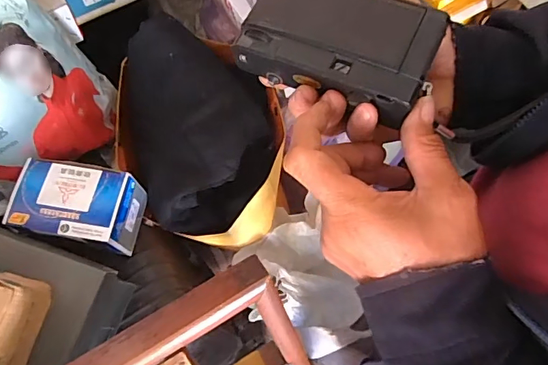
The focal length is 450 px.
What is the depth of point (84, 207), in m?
0.545
